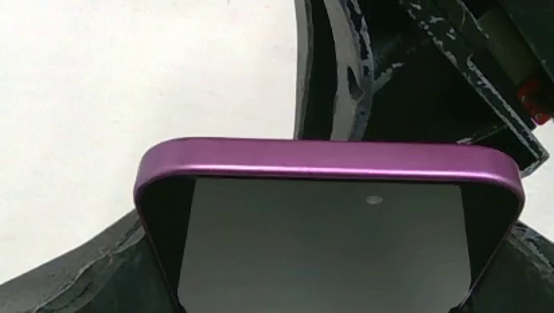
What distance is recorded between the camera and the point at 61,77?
484 millimetres

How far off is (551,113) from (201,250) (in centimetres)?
10.0

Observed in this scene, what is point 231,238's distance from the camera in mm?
114

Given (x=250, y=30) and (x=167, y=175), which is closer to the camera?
(x=167, y=175)

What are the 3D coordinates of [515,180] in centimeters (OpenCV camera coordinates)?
(4.2, 0.4, 10.0)

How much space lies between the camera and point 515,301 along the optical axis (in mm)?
106

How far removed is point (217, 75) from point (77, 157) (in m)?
0.120

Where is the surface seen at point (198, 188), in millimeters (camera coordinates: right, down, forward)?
(-13, 6, 103)

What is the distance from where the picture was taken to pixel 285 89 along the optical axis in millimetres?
424

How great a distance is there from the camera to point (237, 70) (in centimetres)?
44.3

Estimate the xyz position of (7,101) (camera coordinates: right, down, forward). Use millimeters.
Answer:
(-214, -45, 489)

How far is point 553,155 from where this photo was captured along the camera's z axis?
0.356 metres

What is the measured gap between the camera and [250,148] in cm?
10.2

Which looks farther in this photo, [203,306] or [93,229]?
[93,229]

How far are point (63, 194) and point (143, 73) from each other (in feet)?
0.352

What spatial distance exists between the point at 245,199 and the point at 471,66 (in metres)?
0.062

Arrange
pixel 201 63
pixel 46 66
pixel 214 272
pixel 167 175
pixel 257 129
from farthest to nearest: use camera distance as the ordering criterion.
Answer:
pixel 46 66 > pixel 201 63 > pixel 257 129 > pixel 214 272 > pixel 167 175

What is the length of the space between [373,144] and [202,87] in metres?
0.353

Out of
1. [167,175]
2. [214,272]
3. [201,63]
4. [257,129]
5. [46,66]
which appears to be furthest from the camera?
[46,66]

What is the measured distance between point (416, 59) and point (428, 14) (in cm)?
1.3

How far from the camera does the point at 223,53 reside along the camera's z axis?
452mm

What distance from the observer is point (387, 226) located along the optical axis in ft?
0.356

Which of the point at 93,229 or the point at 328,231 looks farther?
the point at 93,229
